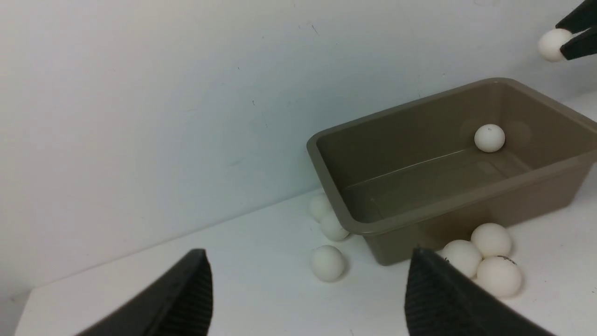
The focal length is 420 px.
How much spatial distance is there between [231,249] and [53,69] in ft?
1.05

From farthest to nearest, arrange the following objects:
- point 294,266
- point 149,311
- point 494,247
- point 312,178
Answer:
point 312,178 → point 294,266 → point 494,247 → point 149,311

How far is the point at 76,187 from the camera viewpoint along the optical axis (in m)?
0.57

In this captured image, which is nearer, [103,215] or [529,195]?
[529,195]

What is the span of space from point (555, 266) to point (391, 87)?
12.14 inches

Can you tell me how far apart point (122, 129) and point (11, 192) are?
0.17 metres

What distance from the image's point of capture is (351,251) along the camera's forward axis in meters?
0.55

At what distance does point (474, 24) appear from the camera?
0.59 meters

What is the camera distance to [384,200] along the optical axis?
1.988 ft

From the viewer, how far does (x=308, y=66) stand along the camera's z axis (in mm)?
563

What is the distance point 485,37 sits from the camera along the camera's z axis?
0.61m

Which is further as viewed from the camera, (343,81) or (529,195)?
(343,81)

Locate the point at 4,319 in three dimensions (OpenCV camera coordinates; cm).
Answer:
(-43.1, 21.3, 61.2)

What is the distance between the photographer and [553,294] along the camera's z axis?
44.1cm

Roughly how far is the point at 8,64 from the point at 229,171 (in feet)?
0.96

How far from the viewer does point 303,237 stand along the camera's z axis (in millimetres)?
597

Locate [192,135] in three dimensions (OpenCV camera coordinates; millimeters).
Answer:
(-147, -52, 573)

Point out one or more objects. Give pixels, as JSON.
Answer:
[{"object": "bin", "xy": [321, 154]}]
